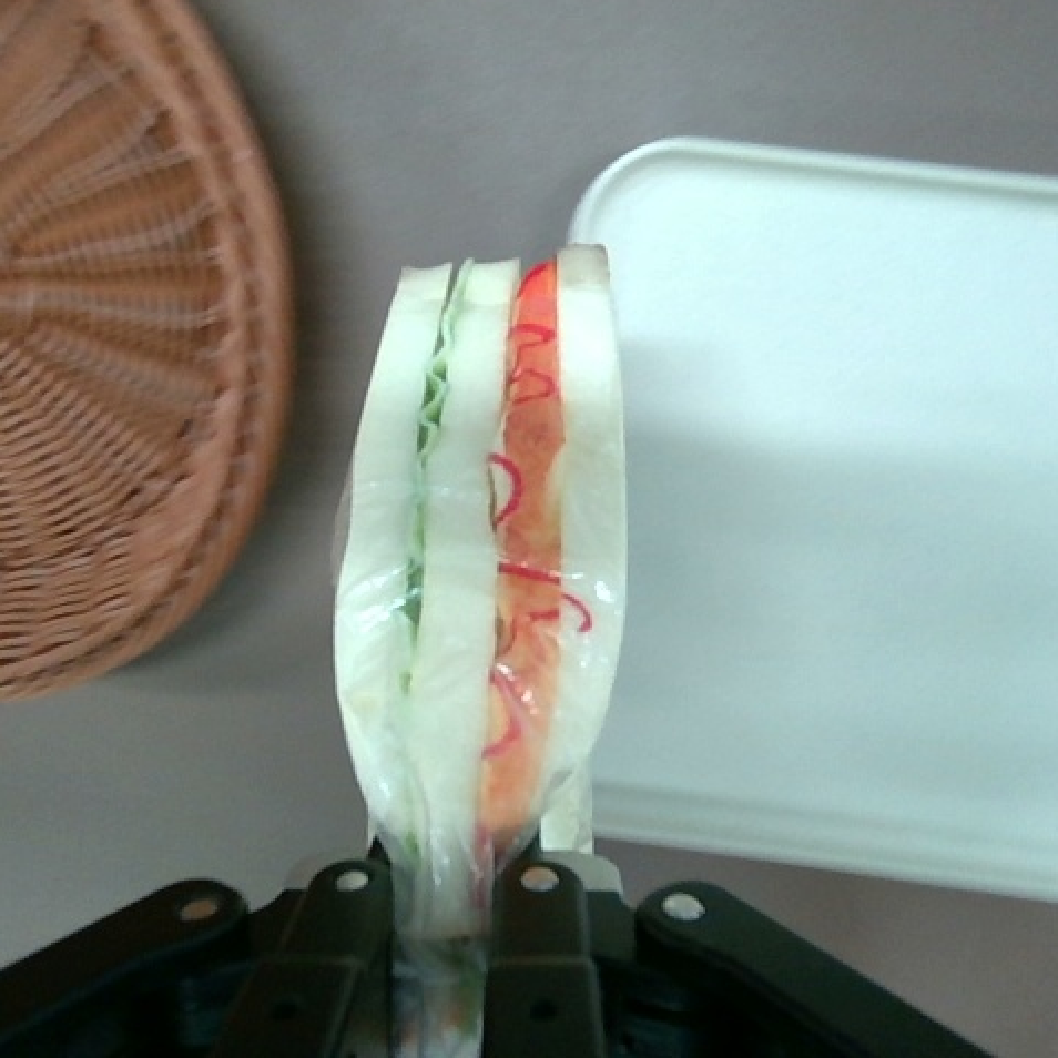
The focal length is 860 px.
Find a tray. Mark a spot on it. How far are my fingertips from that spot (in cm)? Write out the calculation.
Where the fingertips would meet: pixel (472, 812), depth ≈ 16.3 cm
Tray: pixel (930, 504), depth ≈ 31.3 cm
Forward = object depth − fingertip depth = 31.3 − 16.3 = 15.0 cm
Right of the fingertips ≈ 15.6 cm
Down from the fingertips ≈ -6.4 cm
Total distance = √(forward² + right² + down²) = √(15.0² + 15.6² + (-6.4)²) = 22.6 cm
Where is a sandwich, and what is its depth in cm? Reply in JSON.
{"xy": [482, 593], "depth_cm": 15.0}
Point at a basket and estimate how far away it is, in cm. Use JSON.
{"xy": [21, 349], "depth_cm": 31.1}
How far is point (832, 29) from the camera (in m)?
0.271
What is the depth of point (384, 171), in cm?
29.4
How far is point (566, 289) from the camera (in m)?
0.182
